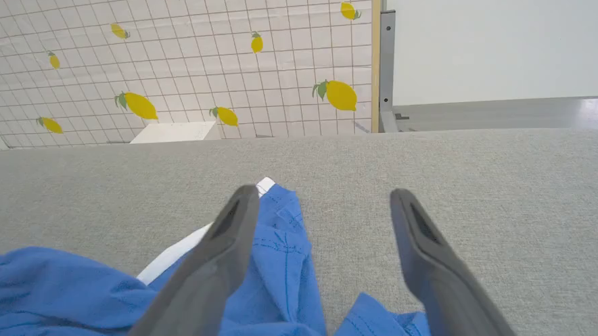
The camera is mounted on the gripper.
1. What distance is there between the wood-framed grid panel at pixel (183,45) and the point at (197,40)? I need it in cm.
4.2
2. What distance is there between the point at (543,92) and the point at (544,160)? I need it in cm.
84.3
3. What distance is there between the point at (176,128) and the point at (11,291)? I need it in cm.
83.9
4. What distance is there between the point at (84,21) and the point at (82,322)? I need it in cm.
92.1
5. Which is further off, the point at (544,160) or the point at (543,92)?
point at (543,92)
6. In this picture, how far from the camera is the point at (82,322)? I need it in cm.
19.7
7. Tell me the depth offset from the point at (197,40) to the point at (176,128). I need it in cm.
13.7
